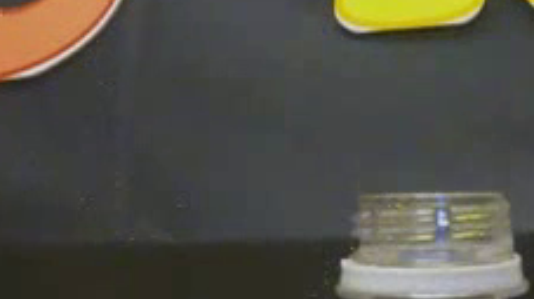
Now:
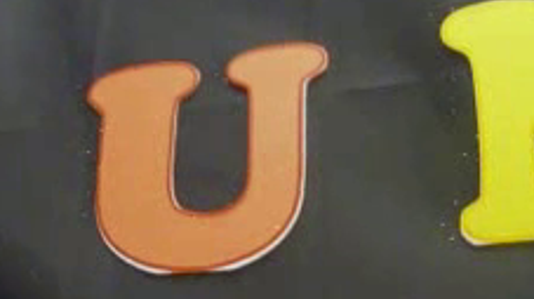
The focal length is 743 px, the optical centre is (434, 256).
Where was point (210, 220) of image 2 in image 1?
[16, 15]
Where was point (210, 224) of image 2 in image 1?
[15, 21]
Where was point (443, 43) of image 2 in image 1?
out of view
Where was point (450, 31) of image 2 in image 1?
out of view
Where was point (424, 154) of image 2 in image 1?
out of view
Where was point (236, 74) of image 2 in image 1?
out of view
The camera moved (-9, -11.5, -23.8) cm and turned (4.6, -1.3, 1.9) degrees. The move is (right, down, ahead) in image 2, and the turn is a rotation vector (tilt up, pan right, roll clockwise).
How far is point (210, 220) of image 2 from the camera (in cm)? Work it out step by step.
Same point in image 1: (16, 15)
Lens distortion: too large to triangulate
Estimated depth ≈ 75.8 cm
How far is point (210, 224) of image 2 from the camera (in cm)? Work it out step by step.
Same point in image 1: (15, 21)
Lens distortion: too large to triangulate
Estimated depth ≈ 75.8 cm
